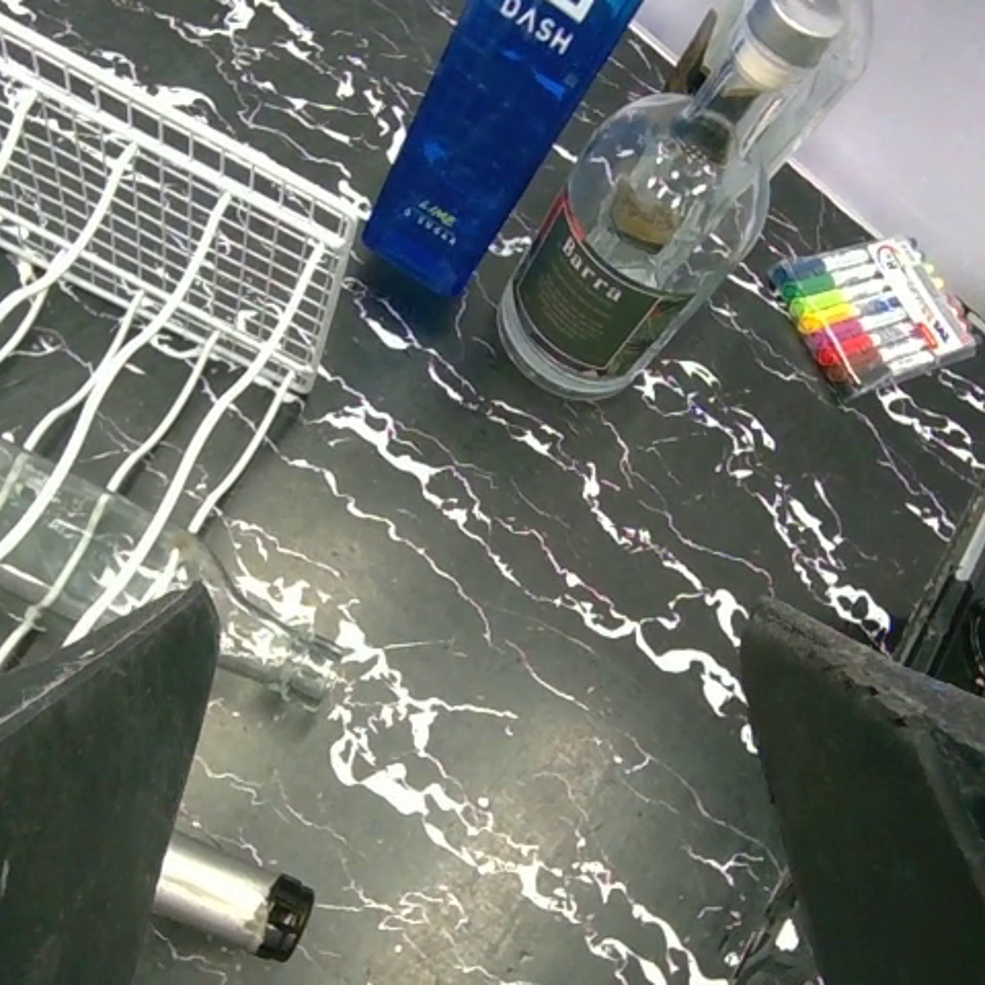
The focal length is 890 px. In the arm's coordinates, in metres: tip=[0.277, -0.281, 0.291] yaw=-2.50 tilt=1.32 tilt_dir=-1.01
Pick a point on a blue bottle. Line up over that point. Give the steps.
Blue bottle: at (493, 124)
Spot straight below the gripper: (273, 786)
Error right in the picture ≈ 0.051 m
Error up in the picture ≈ 0.267 m
Picture right, in the arm's axes = (cos(yaw), sin(yaw)) = (cos(-2.50), sin(-2.50)) = (-0.801, -0.598)
Picture up, in the arm's axes = (-sin(yaw), cos(yaw)) = (0.598, -0.801)
Move = error right × picture right + error up × picture up = 0.051 × (-0.801, -0.598) + 0.267 × (0.598, -0.801) = (0.119, -0.244) m
New position = tip + move = (0.277, -0.281) + (0.119, -0.244) = (0.396, -0.525) m
Distance to move = √(0.119² + (-0.244)²) = 0.271 m
Already lined up (within 0.02 m)? 0.271 ≥ 0.02, so no
